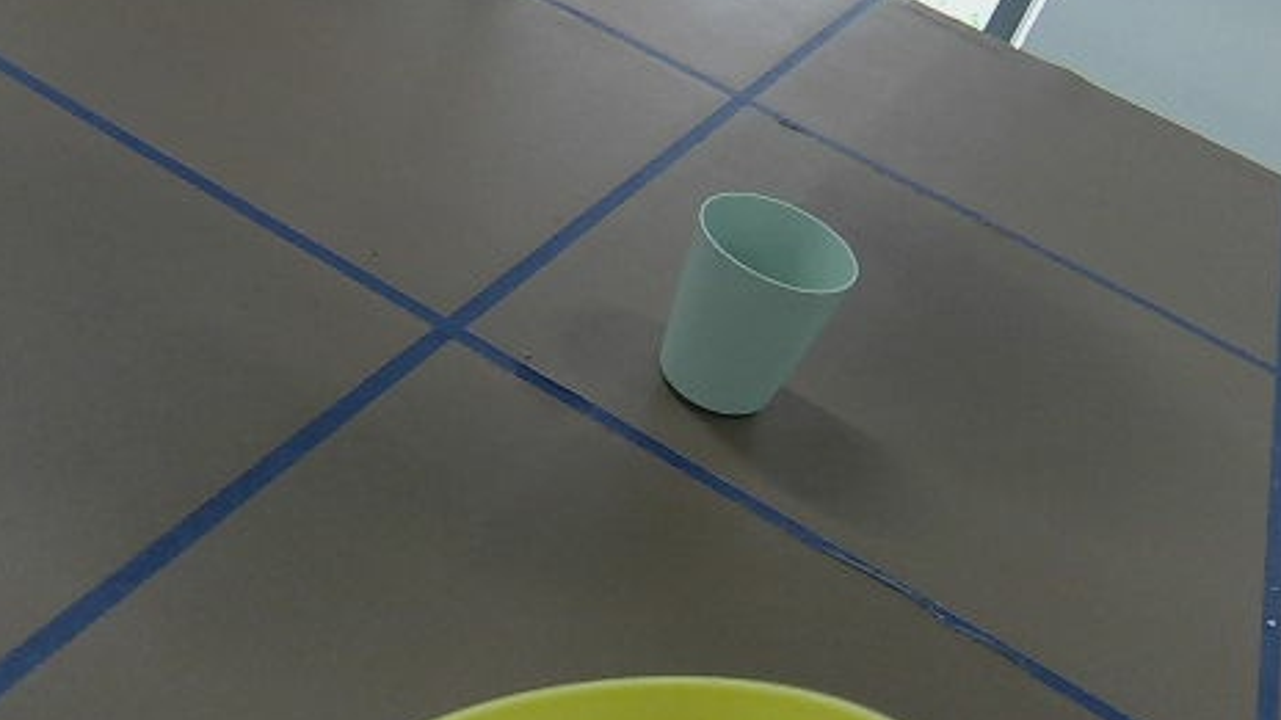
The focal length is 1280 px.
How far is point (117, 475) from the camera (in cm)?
46.8
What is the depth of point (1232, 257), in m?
0.951
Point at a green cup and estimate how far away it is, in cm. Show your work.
Position in the image: (727, 357)
Opposite edges: (679, 391), (800, 209)
Size in the image = √((800 - 679)² + (391 - 209)²) = 219 px
Actual size ≈ 10.3 cm
Distance = focal length · actual size / size in the image = 1280 · 10.3 / 219 = 60.2 cm
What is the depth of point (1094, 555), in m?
0.614
